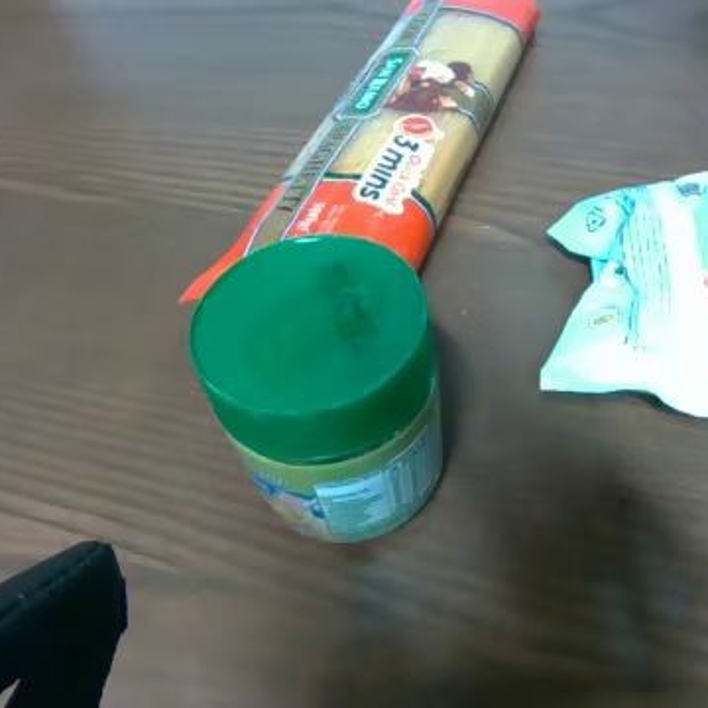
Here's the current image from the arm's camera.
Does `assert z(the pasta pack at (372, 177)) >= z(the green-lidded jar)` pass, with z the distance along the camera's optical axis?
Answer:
Yes.
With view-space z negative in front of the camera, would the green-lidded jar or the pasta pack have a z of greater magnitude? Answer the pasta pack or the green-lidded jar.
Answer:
The pasta pack.
